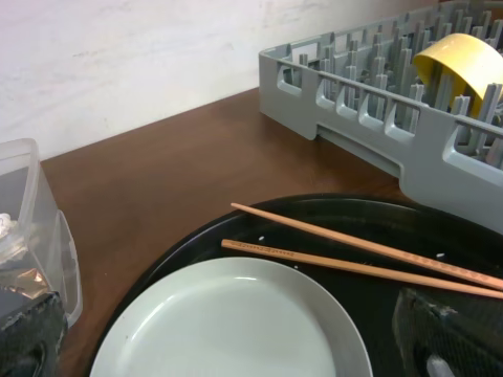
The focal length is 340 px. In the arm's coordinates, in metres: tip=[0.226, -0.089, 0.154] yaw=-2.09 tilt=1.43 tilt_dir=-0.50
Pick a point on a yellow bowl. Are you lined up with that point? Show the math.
Yellow bowl: at (462, 57)
Going straight down, the gripper lands: below the image
Offset right in the image ≈ 0.265 m
Offset up in the image ≈ 0.356 m
Image right, in the arm's axes = (cos(yaw), sin(yaw)) = (cos(-2.09), sin(-2.09)) = (-0.496, -0.868)
Image up, in the arm's axes = (-sin(yaw), cos(yaw)) = (0.868, -0.496)
Move = offset right * image right + offset up * image up = 0.265 * (-0.496, -0.868) + 0.356 * (0.868, -0.496) = (0.178, -0.407) m
New position = tip + move = (0.226, -0.089) + (0.178, -0.407) = (0.404, -0.496) m
Distance to move = sqrt(0.178^2 + (-0.407)^2) = 0.444 m
Lined up (within 0.02 m)? 0.444 >= 0.02, so no
